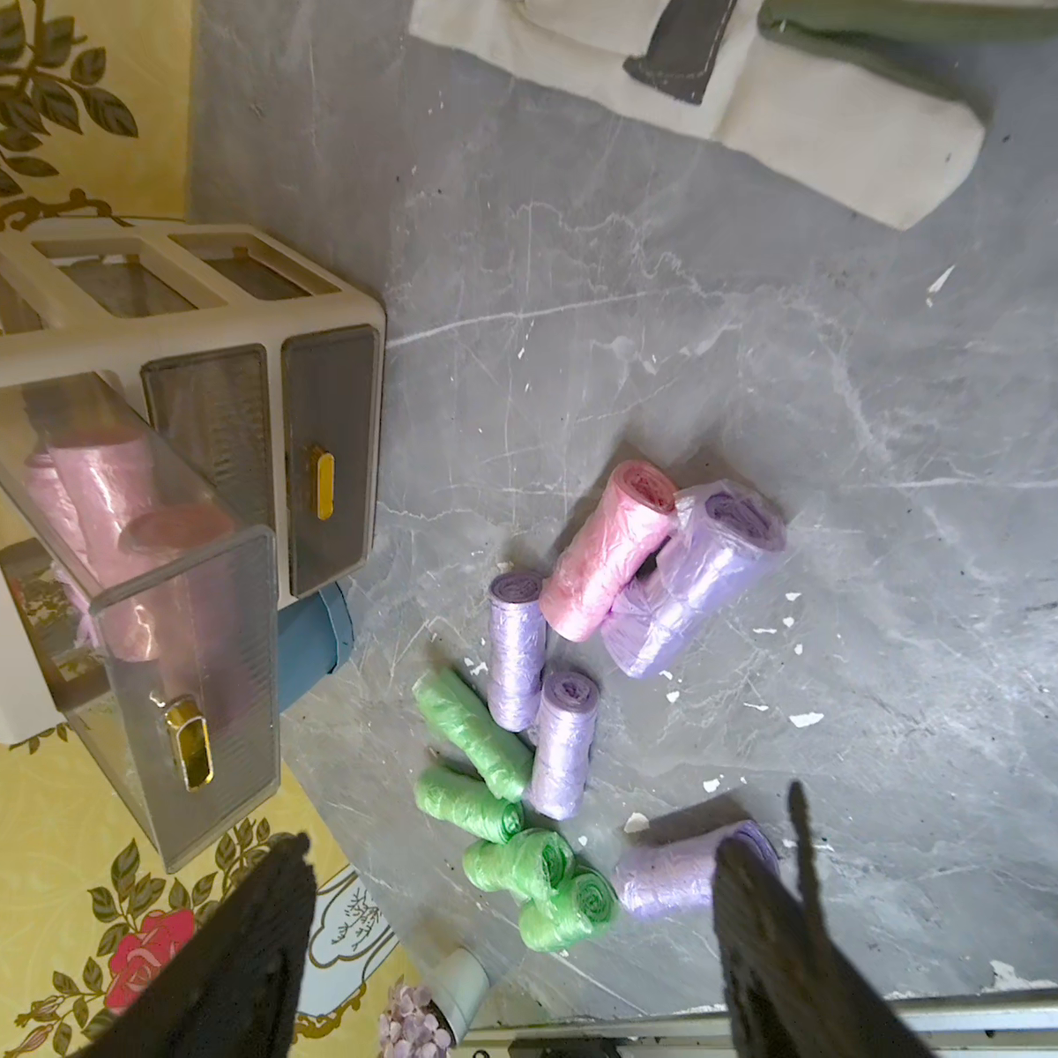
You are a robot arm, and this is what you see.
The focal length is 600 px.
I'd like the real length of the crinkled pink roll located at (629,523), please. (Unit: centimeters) About 9.7 cm.
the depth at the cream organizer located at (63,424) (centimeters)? About 26.1 cm.
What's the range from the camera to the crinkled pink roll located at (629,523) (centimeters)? About 27.7 cm.
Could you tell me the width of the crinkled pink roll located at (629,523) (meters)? About 0.033 m.
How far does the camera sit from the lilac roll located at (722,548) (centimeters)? About 24.7 cm.
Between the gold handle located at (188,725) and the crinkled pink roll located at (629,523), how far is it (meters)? About 0.206 m.
